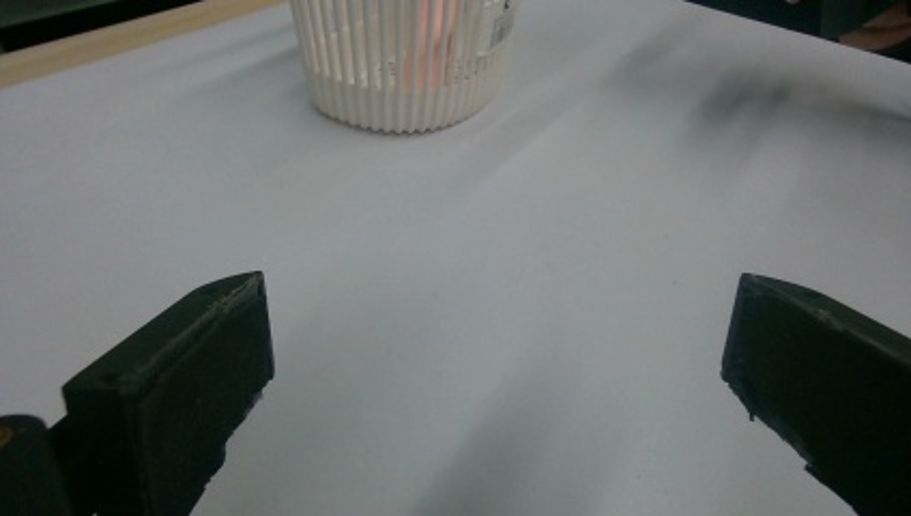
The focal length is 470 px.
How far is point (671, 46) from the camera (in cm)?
43.7
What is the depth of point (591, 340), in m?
0.20
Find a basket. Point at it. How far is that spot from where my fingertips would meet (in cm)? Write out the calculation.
Where the fingertips would meet: at (497, 284), depth ≈ 11.2 cm
Basket: at (402, 65), depth ≈ 25.6 cm
Ahead = object depth - fingertip depth = 25.6 - 11.2 = 14.4 cm
Right of the fingertips ≈ -3.8 cm
Down from the fingertips ≈ -11.2 cm
Straight-line distance = √(ahead² + right² + down²) = √(14.4² + (-3.8)² + (-11.2)²) = 18.6 cm
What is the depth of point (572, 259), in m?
0.23
